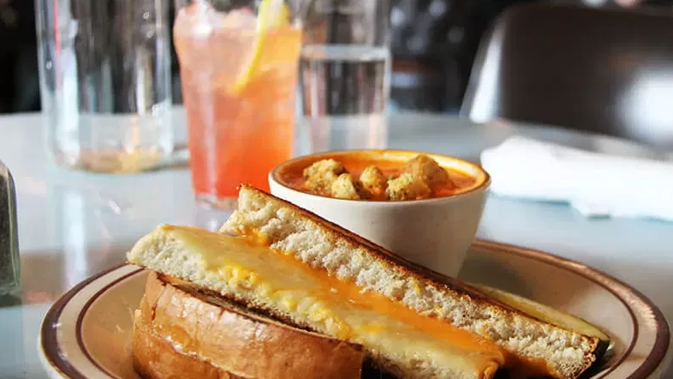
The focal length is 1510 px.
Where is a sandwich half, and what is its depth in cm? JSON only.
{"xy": [413, 288], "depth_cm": 63.1}
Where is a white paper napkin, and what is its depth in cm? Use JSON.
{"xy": [660, 190], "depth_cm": 93.8}
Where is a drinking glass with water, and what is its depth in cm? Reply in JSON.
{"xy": [345, 67], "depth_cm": 105.6}
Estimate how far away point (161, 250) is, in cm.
61.4
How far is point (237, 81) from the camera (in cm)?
91.0
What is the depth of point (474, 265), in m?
0.775
